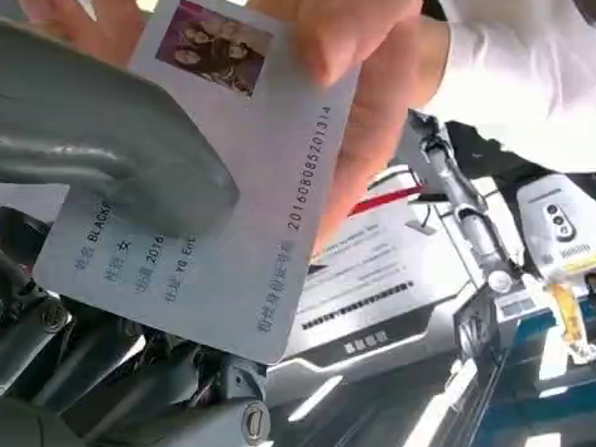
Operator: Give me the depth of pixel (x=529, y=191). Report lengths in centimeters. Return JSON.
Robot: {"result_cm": 180.7}
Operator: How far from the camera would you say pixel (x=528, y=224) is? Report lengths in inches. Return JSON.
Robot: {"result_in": 70.7}
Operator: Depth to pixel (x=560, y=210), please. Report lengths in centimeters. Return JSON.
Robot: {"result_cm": 175.6}
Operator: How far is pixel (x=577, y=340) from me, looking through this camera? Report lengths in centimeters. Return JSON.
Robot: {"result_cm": 176.3}
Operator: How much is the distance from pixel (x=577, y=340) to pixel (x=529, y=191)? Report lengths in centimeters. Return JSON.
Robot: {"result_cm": 47.2}
